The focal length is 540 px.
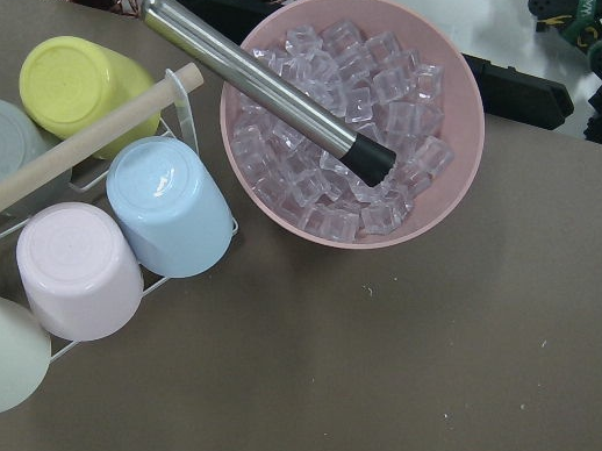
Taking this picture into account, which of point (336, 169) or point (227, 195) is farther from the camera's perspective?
point (227, 195)

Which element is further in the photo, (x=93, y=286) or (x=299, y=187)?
(x=299, y=187)

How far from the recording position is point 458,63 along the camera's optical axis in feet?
1.400

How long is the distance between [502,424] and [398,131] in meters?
0.268

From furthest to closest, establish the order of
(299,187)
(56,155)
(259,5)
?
(259,5) > (299,187) > (56,155)

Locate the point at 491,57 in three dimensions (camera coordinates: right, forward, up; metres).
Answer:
(0.224, 0.658, 0.198)

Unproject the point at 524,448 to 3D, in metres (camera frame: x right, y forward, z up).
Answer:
(0.194, 0.469, -0.193)

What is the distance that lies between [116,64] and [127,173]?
70mm

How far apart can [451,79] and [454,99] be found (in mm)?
16

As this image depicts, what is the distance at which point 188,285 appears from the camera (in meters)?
0.455

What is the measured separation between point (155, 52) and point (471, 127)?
11.15 inches

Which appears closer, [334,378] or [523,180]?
[334,378]

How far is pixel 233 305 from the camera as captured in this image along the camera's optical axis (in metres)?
0.457

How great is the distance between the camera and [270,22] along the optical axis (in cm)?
40.9

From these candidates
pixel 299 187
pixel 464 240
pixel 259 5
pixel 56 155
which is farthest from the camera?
pixel 464 240

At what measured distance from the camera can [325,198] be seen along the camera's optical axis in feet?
1.442

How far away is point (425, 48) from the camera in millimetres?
441

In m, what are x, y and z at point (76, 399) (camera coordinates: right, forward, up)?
(-0.182, 0.425, -0.141)

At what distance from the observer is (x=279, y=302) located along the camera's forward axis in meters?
0.463

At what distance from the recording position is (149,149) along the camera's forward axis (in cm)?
31.2

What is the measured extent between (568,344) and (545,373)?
3.5 centimetres

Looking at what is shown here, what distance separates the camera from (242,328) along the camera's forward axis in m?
0.454

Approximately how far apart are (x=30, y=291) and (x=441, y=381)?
0.338 meters
